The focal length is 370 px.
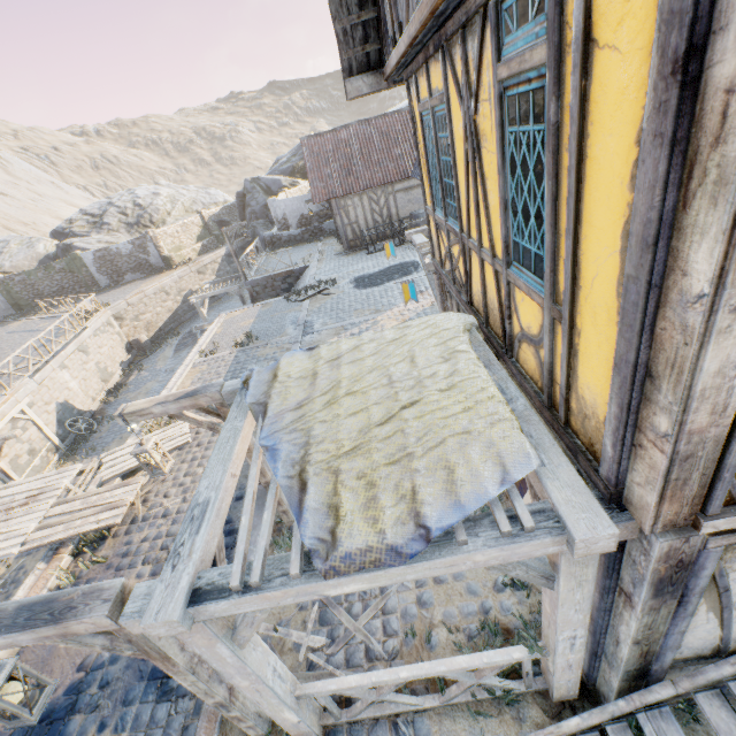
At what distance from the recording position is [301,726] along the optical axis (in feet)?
12.4

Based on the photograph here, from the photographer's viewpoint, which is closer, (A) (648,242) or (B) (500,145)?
(A) (648,242)

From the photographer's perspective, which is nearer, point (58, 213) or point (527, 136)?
point (527, 136)

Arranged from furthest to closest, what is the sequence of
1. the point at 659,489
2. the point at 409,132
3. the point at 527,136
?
1. the point at 409,132
2. the point at 527,136
3. the point at 659,489

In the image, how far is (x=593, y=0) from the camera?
60.2 inches

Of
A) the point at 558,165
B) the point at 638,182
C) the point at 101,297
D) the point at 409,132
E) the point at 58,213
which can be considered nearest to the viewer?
the point at 638,182

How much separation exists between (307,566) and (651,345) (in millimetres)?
2395

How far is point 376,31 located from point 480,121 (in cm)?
354

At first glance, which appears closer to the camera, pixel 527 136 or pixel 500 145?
pixel 527 136

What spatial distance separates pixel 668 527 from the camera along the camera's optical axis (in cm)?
212

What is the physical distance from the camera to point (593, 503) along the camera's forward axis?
7.59 feet

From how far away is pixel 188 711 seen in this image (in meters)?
4.52

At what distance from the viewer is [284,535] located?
6.07 meters

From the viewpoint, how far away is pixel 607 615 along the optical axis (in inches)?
118

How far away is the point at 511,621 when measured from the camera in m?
4.48

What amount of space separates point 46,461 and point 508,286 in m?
19.9

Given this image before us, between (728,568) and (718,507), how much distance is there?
74cm

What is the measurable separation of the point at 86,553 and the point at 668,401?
9265 mm

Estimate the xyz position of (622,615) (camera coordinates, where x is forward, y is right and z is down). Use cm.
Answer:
(279, 193, 188)

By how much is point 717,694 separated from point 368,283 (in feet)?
48.3

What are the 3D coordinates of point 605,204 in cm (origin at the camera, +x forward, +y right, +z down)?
(176, 114, -78)

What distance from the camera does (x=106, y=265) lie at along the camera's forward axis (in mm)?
30125

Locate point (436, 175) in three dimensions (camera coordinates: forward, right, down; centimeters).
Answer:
(511, 95, -268)
